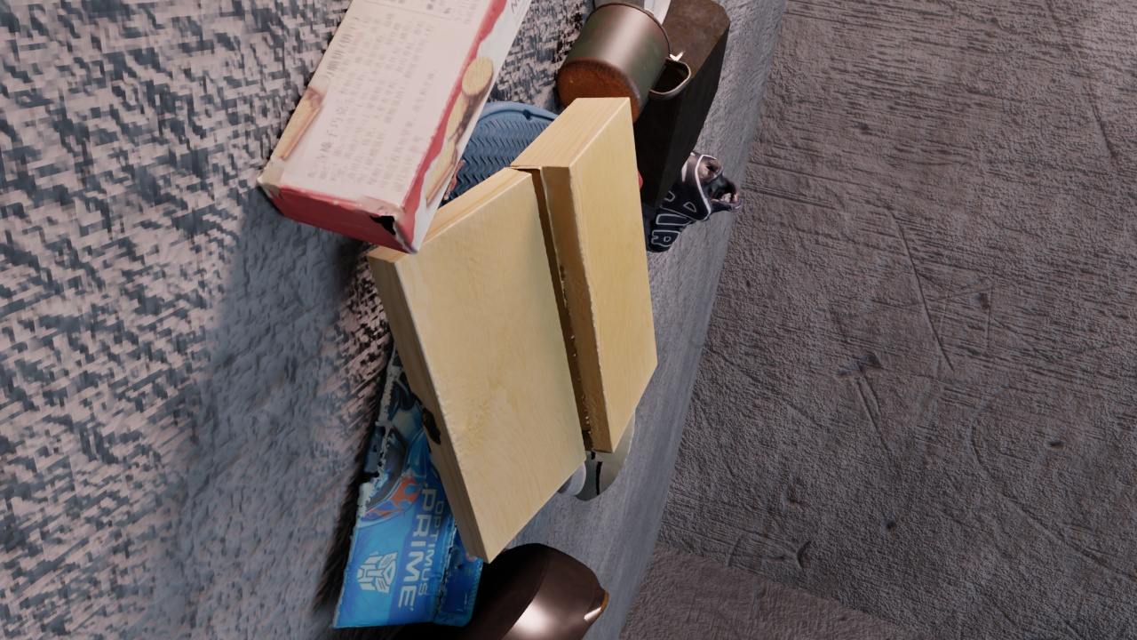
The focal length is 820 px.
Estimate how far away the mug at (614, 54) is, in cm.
72.9
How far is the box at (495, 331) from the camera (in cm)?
58.8
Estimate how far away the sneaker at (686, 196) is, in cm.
116.7
